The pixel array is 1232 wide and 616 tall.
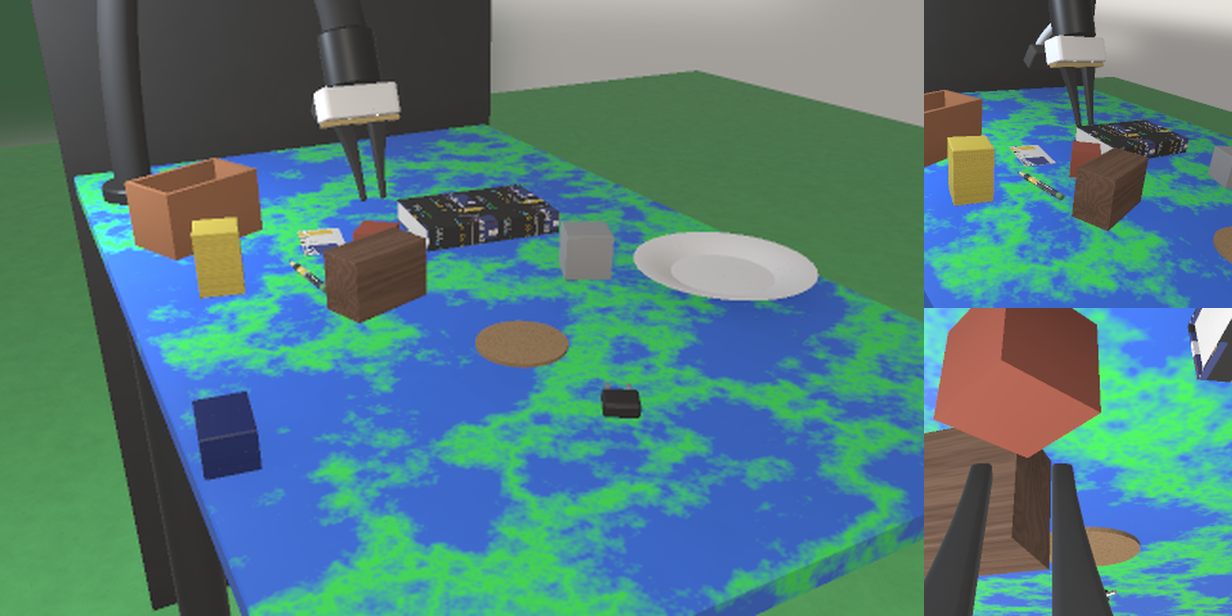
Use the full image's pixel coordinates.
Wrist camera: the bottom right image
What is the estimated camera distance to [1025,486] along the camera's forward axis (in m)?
0.252

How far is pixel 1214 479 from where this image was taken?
1.065 ft

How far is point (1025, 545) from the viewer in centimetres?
24.0

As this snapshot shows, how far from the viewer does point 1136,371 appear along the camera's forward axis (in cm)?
22.8

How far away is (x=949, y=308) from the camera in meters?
0.192

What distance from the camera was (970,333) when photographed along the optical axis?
0.599ft
